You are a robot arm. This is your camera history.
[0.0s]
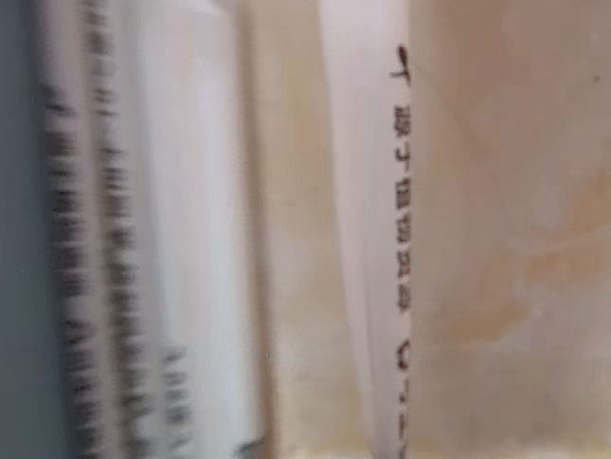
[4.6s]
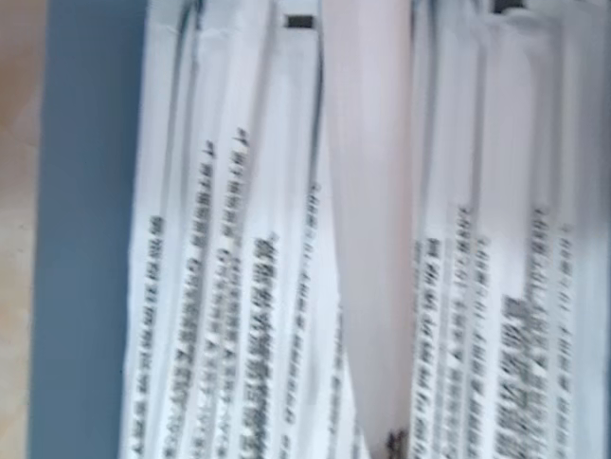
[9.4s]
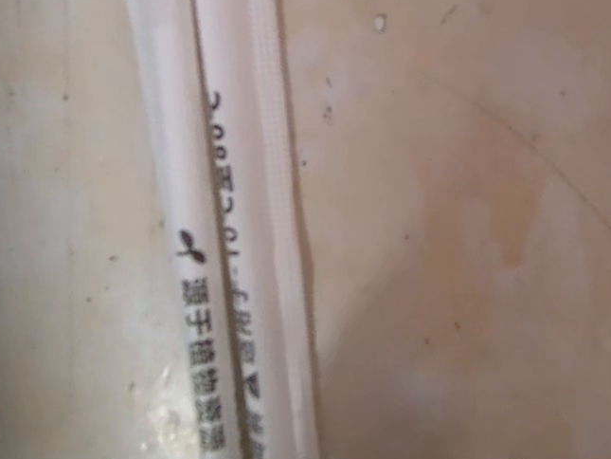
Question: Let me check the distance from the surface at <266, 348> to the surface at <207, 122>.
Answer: 36 mm.

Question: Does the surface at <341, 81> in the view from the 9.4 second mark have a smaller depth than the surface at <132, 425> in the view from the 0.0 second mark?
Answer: Yes.

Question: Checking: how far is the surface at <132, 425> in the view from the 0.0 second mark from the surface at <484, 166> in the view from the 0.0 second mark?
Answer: 79 mm.

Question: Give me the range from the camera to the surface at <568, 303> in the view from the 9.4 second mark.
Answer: 99 mm.

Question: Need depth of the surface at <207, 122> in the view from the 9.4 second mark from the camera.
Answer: 102 mm.

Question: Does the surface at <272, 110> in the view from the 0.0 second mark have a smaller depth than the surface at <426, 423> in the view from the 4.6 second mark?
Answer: Yes.

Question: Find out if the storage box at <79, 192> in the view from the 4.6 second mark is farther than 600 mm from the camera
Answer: No.

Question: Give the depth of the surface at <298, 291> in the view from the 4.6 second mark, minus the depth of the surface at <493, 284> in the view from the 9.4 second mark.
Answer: 118 mm.

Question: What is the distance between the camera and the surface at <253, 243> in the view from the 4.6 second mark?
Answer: 224 mm.

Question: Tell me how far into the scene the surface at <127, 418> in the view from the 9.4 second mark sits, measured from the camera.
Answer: 117 mm.

